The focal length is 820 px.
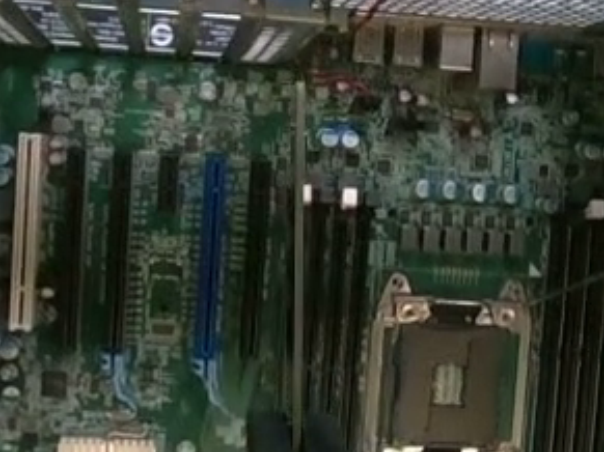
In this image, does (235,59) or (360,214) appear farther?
(360,214)

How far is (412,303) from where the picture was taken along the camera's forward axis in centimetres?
38.6

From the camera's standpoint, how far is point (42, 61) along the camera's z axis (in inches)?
13.92

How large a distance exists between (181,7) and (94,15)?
0.04 metres

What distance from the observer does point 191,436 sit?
37.4 cm

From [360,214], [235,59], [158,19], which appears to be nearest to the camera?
[158,19]

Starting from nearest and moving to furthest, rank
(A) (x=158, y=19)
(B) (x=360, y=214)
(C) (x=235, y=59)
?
(A) (x=158, y=19) < (C) (x=235, y=59) < (B) (x=360, y=214)

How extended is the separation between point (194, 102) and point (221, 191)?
0.140 feet

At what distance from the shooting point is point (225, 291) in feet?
1.22

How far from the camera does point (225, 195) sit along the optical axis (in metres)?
0.37

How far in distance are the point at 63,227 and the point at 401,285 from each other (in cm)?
15.7

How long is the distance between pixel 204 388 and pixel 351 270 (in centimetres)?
8.7

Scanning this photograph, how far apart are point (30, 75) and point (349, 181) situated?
152 millimetres

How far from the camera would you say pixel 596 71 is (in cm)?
39.6

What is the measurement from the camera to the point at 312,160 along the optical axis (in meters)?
0.38

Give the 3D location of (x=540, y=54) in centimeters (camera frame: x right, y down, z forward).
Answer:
(11.0, -7.9, 38.8)

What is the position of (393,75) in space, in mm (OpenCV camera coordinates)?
(41, -69, 379)

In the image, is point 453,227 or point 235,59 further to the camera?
point 453,227

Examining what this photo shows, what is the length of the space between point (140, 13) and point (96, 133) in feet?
0.33

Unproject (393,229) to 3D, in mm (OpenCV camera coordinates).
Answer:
(41, 1, 384)

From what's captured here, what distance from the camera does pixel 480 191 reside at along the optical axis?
383 millimetres

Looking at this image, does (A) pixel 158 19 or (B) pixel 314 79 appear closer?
(A) pixel 158 19

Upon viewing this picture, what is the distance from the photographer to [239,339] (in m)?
0.37
